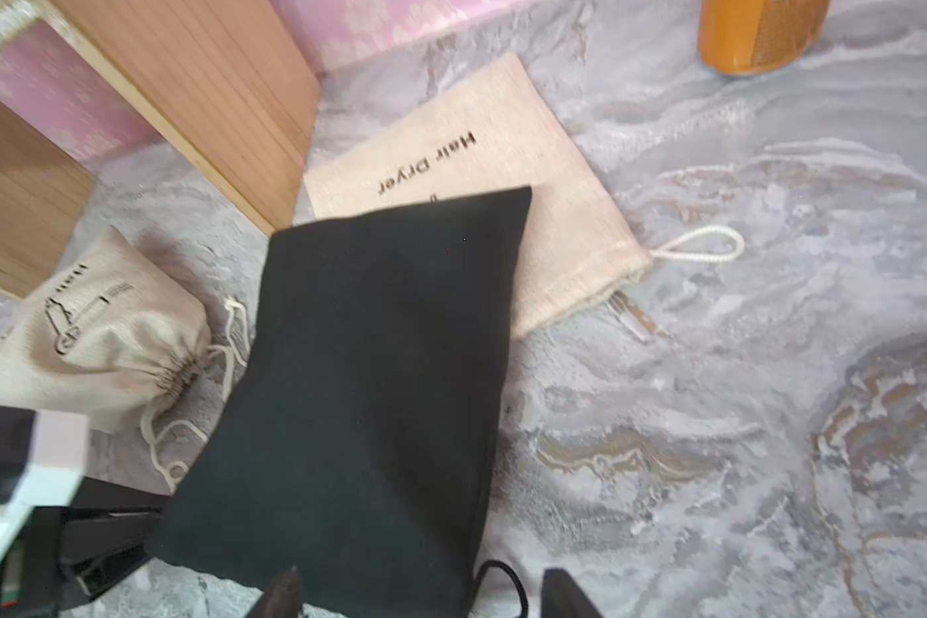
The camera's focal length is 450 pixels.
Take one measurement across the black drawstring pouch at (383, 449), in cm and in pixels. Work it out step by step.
True span ≈ 24.7 cm
Opposite edges: (326, 608), (475, 196)
Span in pixels = sqrt((475 - 326)^2 + (608 - 196)^2) = 438 px
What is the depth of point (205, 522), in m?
0.24
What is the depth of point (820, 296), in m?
0.22
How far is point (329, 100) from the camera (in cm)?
48.2
